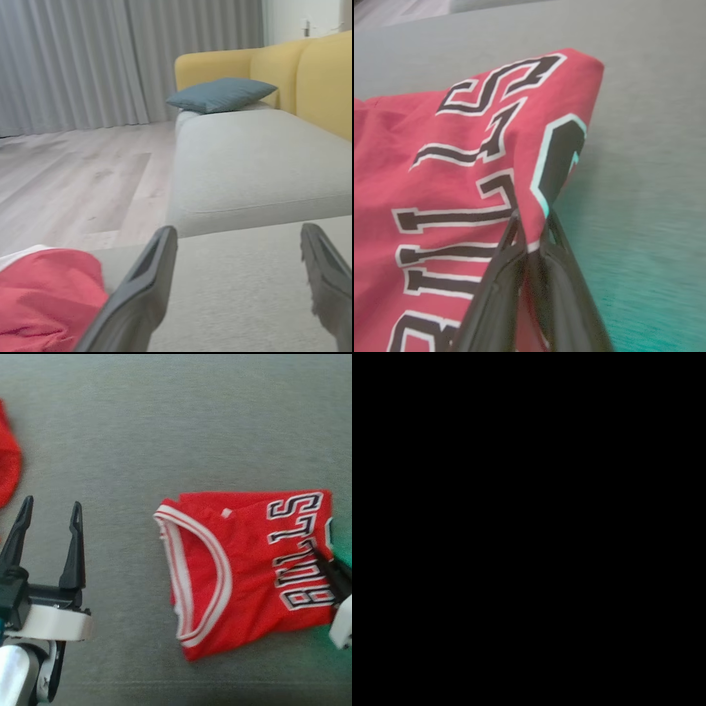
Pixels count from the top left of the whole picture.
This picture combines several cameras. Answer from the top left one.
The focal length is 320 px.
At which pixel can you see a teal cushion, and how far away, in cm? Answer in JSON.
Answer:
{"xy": [218, 94], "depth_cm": 172.2}

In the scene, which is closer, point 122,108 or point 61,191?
point 61,191

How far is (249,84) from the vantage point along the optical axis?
179.9 centimetres

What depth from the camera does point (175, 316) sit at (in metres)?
0.301

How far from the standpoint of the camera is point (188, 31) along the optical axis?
11.734ft

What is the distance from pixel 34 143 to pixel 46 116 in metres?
0.556

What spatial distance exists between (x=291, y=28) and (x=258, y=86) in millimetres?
1084

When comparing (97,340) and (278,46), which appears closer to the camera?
(97,340)

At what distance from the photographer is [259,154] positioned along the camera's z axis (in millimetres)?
817

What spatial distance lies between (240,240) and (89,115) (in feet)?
12.081

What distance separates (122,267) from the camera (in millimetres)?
413

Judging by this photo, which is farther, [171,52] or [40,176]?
[171,52]

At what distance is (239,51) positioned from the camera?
2.822 metres

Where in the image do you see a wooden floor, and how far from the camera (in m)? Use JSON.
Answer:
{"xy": [18, 180], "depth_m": 2.235}

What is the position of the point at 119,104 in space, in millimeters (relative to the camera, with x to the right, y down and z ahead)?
(-610, -792, 3823)

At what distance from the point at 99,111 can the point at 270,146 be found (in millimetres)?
3241

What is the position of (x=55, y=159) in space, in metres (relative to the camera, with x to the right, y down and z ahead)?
(-0.926, -0.124, 2.715)

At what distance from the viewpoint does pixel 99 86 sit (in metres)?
3.776

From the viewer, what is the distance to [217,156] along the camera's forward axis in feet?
2.815
